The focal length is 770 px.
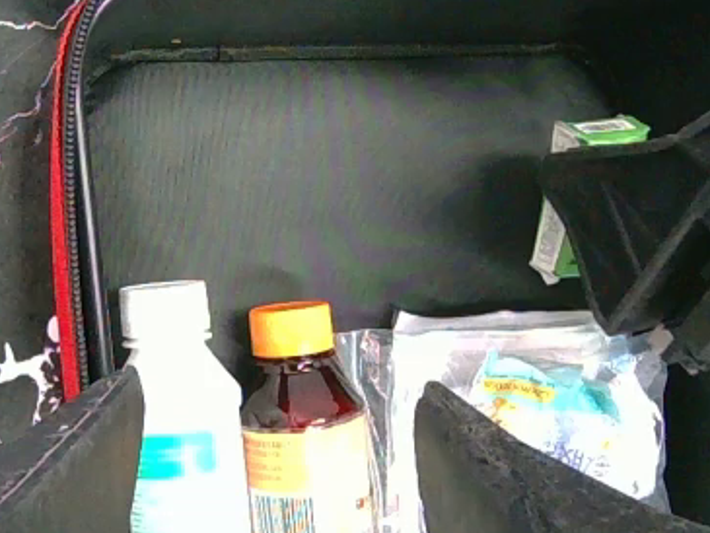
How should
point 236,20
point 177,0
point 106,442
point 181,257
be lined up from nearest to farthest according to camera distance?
point 106,442
point 177,0
point 236,20
point 181,257

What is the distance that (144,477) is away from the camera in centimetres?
23.1

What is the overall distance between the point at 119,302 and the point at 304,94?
0.346ft

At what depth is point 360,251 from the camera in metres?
0.30

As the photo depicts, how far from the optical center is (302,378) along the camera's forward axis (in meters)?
0.26

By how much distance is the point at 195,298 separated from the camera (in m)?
0.25

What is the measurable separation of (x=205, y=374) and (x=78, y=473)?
0.14 m

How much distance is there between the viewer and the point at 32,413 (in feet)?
0.86

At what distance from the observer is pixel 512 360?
28.3 centimetres

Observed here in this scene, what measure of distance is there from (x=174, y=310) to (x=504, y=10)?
157mm

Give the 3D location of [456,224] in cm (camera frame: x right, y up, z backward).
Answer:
(4.1, 1.7, -32.0)

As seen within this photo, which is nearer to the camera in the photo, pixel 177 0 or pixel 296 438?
pixel 177 0

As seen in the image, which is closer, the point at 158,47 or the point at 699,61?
the point at 158,47

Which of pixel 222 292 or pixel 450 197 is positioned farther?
pixel 450 197

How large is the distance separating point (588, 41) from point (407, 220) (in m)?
0.11

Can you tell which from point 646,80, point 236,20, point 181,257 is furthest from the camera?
point 646,80

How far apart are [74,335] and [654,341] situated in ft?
0.59

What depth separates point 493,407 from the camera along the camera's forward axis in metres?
0.27

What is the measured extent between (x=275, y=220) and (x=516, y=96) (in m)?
0.12

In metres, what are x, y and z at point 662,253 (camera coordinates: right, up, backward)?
(0.088, 0.003, -0.228)

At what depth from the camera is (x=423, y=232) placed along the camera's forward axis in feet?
1.03

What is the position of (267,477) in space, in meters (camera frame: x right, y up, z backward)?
(-0.029, -0.071, -0.251)

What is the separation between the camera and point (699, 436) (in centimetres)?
32.4
